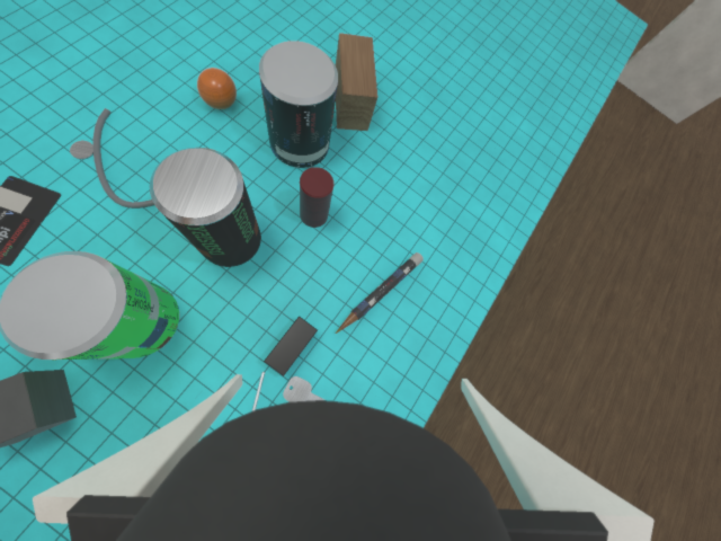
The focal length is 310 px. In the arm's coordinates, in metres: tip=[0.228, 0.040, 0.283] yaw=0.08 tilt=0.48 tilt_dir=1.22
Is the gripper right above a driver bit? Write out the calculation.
Driver bit: pixel (258, 391)
Going straight down, the gripper lands at: (323, 367)
Offset right in the picture ≈ -0.064 m
Offset up in the picture ≈ -0.024 m
Picture right, in the arm's axes = (cos(yaw), sin(yaw)) = (cos(0.08), sin(0.08)) = (0.997, 0.080)
Picture up, in the arm's axes = (-sin(yaw), cos(yaw)) = (-0.080, 0.997)
Move = offset right × picture right + offset up × picture up = -0.064 × (0.997, 0.080) + (-0.024) × (-0.080, 0.997) = (-0.062, -0.029) m
Goal = tip + move = (0.228, 0.040) + (-0.062, -0.029) = (0.166, 0.011) m
Length of the move = √((-0.062)² + (-0.029)²) = 0.068 m
Lined up (within 0.02 m)? 0.068 ≥ 0.02, so no
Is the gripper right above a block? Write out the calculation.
Block: pixel (291, 346)
Going straight down, the gripper lands at: (323, 367)
Offset right in the picture ≈ -0.035 m
Offset up in the picture ≈ 0.020 m
Picture right, in the arm's axes = (cos(yaw), sin(yaw)) = (cos(0.08), sin(0.08)) = (0.997, 0.080)
Picture up, in the arm's axes = (-sin(yaw), cos(yaw)) = (-0.080, 0.997)
Move = offset right × picture right + offset up × picture up = -0.035 × (0.997, 0.080) + 0.020 × (-0.080, 0.997) = (-0.036, 0.017) m
Goal = tip + move = (0.228, 0.040) + (-0.036, 0.017) = (0.192, 0.057) m
Length of the move = √((-0.036)² + 0.017²) = 0.040 m
Lined up (within 0.02 m)? 0.040 ≥ 0.02, so no
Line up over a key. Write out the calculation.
Key: pixel (300, 391)
Going straight down, the gripper lands at: (323, 367)
Offset right in the picture ≈ -0.023 m
Offset up in the picture ≈ -0.023 m
Picture right, in the arm's axes = (cos(yaw), sin(yaw)) = (cos(0.08), sin(0.08)) = (0.997, 0.080)
Picture up, in the arm's axes = (-sin(yaw), cos(yaw)) = (-0.080, 0.997)
Move = offset right × picture right + offset up × picture up = -0.023 × (0.997, 0.080) + (-0.023) × (-0.080, 0.997) = (-0.021, -0.025) m
Goal = tip + move = (0.228, 0.040) + (-0.021, -0.025) = (0.207, 0.015) m
Length of the move = √((-0.021)² + (-0.025)²) = 0.033 m
Already lined up (within 0.02 m)? 0.033 ≥ 0.02, so no
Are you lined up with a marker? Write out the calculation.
Marker: pixel (382, 290)
Going straight down, the gripper lands at: (323, 367)
Offset right in the picture ≈ 0.061 m
Offset up in the picture ≈ 0.084 m
Picture right, in the arm's axes = (cos(yaw), sin(yaw)) = (cos(0.08), sin(0.08)) = (0.997, 0.080)
Picture up, in the arm's axes = (-sin(yaw), cos(yaw)) = (-0.080, 0.997)
Move = offset right × picture right + offset up × picture up = 0.061 × (0.997, 0.080) + 0.084 × (-0.080, 0.997) = (0.054, 0.089) m
Goal = tip + move = (0.228, 0.040) + (0.054, 0.089) = (0.282, 0.129) m
Length of the move = √(0.054² + 0.089²) = 0.104 m
Lined up (within 0.02 m)? 0.104 ≥ 0.02, so no
